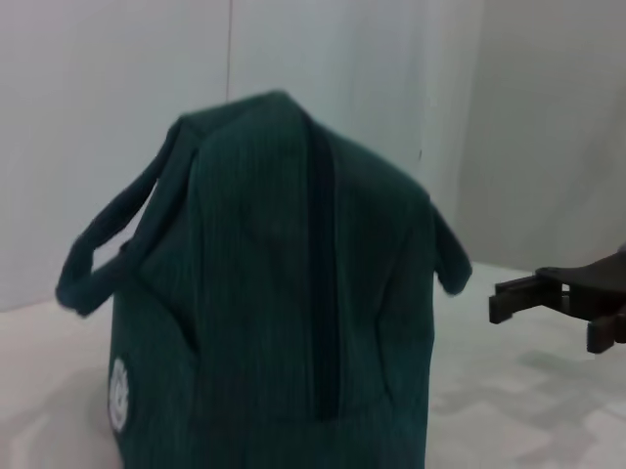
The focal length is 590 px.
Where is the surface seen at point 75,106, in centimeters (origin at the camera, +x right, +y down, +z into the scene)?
(-20.9, -11.8, 54.6)

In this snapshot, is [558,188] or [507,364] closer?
[507,364]

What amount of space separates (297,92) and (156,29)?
27.8 cm

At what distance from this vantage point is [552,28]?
142.2 cm

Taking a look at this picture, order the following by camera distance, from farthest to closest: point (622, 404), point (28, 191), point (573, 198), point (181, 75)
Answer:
point (573, 198) > point (181, 75) > point (28, 191) > point (622, 404)

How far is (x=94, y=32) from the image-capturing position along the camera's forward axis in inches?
21.49

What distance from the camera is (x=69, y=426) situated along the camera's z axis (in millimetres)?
347

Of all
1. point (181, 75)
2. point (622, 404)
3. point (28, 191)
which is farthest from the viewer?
point (181, 75)

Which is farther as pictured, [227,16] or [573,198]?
[573,198]

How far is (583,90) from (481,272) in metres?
0.839

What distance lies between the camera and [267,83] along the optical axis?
2.562 feet

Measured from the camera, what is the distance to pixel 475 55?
4.847 ft

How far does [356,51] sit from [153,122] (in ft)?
1.494

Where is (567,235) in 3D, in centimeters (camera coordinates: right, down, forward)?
(64.0, -0.3, 147.4)

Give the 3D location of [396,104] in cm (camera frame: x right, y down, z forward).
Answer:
(17.1, -25.4, 113.5)

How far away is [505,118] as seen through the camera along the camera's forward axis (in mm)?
1495

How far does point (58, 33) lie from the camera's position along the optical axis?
517mm

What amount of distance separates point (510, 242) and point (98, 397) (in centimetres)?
132.7

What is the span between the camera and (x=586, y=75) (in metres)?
1.405

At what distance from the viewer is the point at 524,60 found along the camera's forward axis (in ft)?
4.782

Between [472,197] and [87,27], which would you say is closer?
[87,27]

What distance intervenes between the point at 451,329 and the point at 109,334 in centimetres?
30.3

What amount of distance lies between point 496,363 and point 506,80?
1.160 metres
